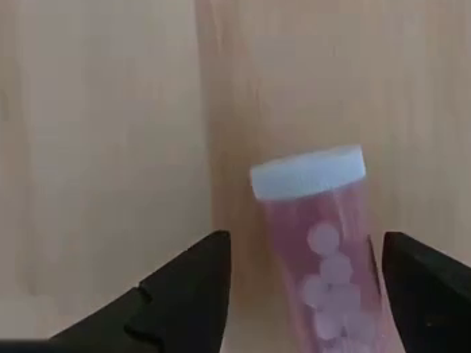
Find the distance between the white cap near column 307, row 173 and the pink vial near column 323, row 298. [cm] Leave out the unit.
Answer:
3.3
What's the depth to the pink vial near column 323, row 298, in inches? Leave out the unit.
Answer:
4.4
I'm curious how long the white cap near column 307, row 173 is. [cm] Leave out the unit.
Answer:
2.8
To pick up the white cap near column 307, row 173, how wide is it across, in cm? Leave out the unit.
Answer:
1.1
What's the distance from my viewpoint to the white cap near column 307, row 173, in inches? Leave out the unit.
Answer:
4.2
